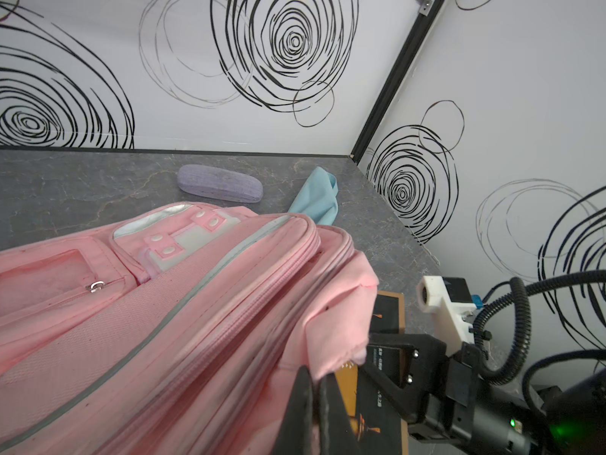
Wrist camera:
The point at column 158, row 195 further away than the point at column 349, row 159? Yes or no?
no

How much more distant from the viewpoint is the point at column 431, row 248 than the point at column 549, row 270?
approx. 0.208 m

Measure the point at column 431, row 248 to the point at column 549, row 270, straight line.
approx. 0.246 m

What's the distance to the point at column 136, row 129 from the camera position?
approx. 0.546 m

